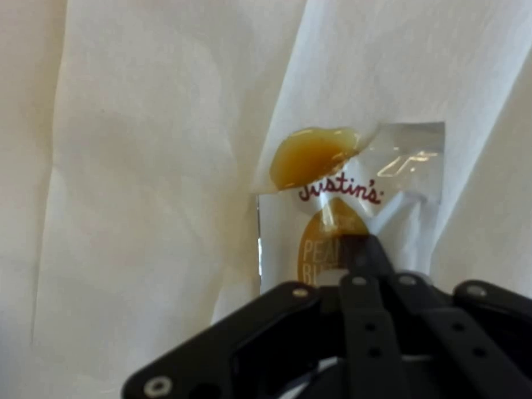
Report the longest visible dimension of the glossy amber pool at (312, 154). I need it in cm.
3.7 cm
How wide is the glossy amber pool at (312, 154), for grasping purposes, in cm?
2.0 cm
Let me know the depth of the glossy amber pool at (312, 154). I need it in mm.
157 mm
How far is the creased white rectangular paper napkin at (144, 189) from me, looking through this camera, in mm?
171 mm
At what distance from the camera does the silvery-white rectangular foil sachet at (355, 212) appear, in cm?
15.8 cm
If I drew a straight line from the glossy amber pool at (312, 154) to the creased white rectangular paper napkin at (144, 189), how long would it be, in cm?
7.0 cm
